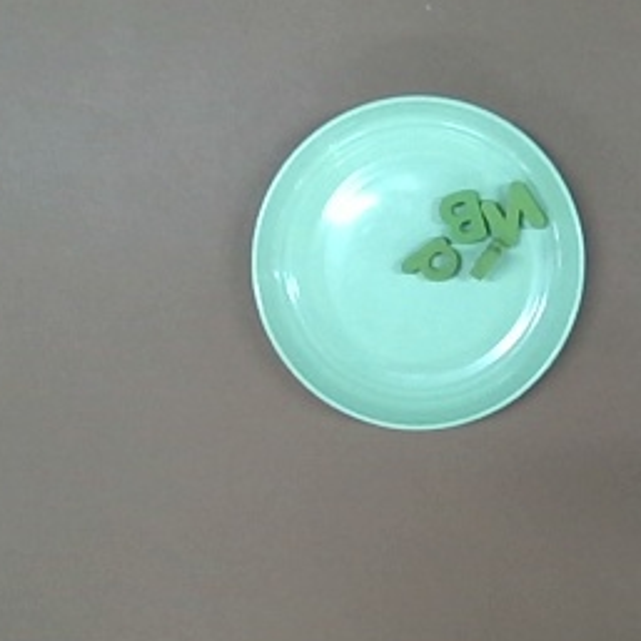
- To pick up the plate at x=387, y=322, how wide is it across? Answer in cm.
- 19.8 centimetres
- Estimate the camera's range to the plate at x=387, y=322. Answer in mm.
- 606 millimetres
